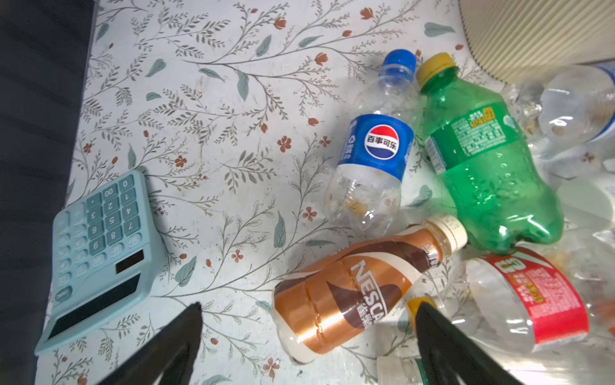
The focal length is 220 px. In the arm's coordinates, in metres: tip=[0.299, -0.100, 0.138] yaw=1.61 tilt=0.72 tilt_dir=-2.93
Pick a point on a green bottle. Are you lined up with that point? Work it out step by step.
Green bottle: at (509, 209)
Going straight down, the gripper lands at: (318, 291)
Gap right in the picture ≈ 0.135 m
Gap up in the picture ≈ 0.052 m
Picture right, in the arm's axes = (cos(yaw), sin(yaw)) = (cos(1.61), sin(1.61)) = (-0.039, 0.999)
Picture up, in the arm's axes = (-sin(yaw), cos(yaw)) = (-0.999, -0.039)
Move = gap right · picture right + gap up · picture up = 0.135 · (-0.039, 0.999) + 0.052 · (-0.999, -0.039) = (-0.057, 0.133) m
New position = tip + move = (0.299, -0.100) + (-0.057, 0.133) = (0.242, 0.033) m
Length of the move = √((-0.057)² + 0.133²) = 0.145 m
Lined up (within 0.02 m)? 0.145 ≥ 0.02, so no
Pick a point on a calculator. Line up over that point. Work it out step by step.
Calculator: at (107, 249)
Going straight down, the gripper lands at: (318, 291)
Gap right in the picture ≈ -0.225 m
Gap up in the picture ≈ 0.028 m
Picture right, in the arm's axes = (cos(yaw), sin(yaw)) = (cos(1.61), sin(1.61)) = (-0.039, 0.999)
Picture up, in the arm's axes = (-sin(yaw), cos(yaw)) = (-0.999, -0.039)
Move = gap right · picture right + gap up · picture up = -0.225 · (-0.039, 0.999) + 0.028 · (-0.999, -0.039) = (-0.019, -0.226) m
New position = tip + move = (0.299, -0.100) + (-0.019, -0.226) = (0.280, -0.326) m
Length of the move = √((-0.019)² + (-0.226)²) = 0.227 m
Lined up before moving (within 0.02 m)? 0.227 ≥ 0.02, so no
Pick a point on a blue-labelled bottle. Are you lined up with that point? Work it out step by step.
Blue-labelled bottle: at (364, 190)
Going straight down, the gripper lands at: (318, 291)
Gap right in the picture ≈ 0.036 m
Gap up in the picture ≈ 0.066 m
Picture right, in the arm's axes = (cos(yaw), sin(yaw)) = (cos(1.61), sin(1.61)) = (-0.039, 0.999)
Picture up, in the arm's axes = (-sin(yaw), cos(yaw)) = (-0.999, -0.039)
Move = gap right · picture right + gap up · picture up = 0.036 · (-0.039, 0.999) + 0.066 · (-0.999, -0.039) = (-0.067, 0.033) m
New position = tip + move = (0.299, -0.100) + (-0.067, 0.033) = (0.232, -0.067) m
Length of the move = √((-0.067)² + 0.033²) = 0.075 m
Lined up (within 0.02 m)? 0.075 ≥ 0.02, so no
